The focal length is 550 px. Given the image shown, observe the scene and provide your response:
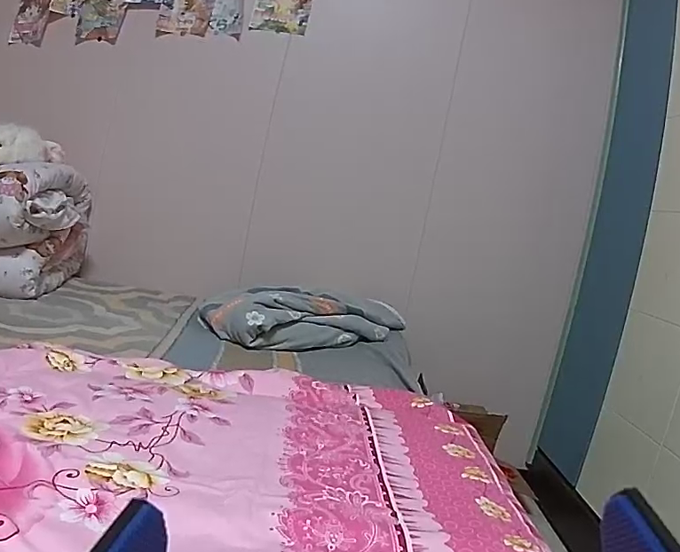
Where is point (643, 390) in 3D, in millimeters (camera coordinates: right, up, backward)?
(860, -308, -1355)

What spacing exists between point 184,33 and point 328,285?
1085mm

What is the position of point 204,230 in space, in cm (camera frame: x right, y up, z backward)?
(-48.1, 16.9, -190.2)

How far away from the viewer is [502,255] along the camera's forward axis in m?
1.914

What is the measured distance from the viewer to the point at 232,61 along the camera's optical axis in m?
1.835

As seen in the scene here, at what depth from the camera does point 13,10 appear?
70.00 inches

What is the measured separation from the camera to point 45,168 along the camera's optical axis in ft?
4.861

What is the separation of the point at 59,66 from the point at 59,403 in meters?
1.669

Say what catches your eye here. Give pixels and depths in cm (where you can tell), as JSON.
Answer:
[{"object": "grey pillow", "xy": [304, 318], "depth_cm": 145.9}, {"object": "pink floral quilt", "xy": [170, 508]}]

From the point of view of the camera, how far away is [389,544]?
0.503 meters

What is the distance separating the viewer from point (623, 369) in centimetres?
148.6

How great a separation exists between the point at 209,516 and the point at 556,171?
70.19 inches

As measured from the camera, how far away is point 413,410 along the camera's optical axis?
99.1cm

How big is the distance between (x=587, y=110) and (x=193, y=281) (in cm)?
159.1

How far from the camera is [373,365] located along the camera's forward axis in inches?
53.51

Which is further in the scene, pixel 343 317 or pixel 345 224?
pixel 345 224

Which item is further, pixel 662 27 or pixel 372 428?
pixel 662 27

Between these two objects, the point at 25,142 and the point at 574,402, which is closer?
the point at 25,142
